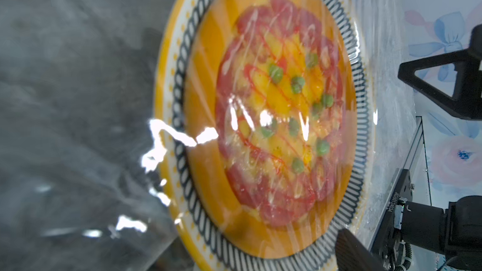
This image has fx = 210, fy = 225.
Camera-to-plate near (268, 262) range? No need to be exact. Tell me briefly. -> About 5 in from the camera.
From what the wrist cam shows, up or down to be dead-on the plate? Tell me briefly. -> In the picture, down.
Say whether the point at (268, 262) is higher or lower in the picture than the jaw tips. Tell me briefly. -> The point at (268, 262) is lower in the picture.
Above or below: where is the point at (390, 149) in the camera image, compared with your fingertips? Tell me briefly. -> The point at (390, 149) appears above the fingertips in the camera image.
